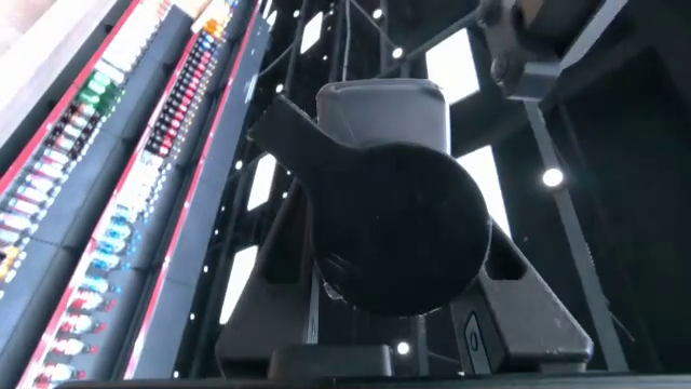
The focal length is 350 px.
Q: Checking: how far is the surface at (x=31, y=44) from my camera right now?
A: 418 mm.
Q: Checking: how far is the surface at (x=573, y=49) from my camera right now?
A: 232 mm.
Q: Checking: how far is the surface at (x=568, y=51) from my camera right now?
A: 231 mm.
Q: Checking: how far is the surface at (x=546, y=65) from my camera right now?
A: 223 mm.
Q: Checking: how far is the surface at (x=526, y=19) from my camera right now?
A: 241 mm.
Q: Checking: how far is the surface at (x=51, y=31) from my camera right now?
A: 441 mm.
